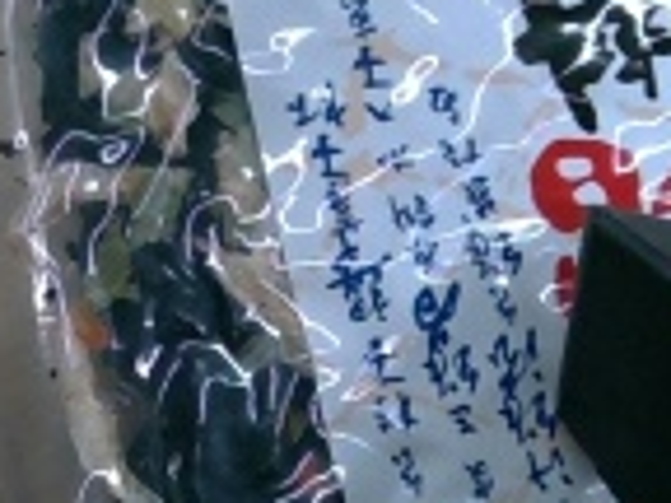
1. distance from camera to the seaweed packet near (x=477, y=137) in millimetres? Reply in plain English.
I'd estimate 113 millimeters.
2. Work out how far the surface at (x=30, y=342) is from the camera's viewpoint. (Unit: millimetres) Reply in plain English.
Close to 107 millimeters.
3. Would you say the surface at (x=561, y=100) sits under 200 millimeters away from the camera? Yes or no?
yes
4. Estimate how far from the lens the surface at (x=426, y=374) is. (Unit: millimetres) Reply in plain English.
I'd estimate 106 millimeters.
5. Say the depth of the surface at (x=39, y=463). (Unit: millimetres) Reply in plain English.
Looks like 105 millimeters.
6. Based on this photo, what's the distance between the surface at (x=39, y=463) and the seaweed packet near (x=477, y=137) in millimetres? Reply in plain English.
Close to 59 millimeters.
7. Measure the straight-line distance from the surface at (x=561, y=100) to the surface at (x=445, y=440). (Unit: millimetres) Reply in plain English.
Just about 39 millimeters.
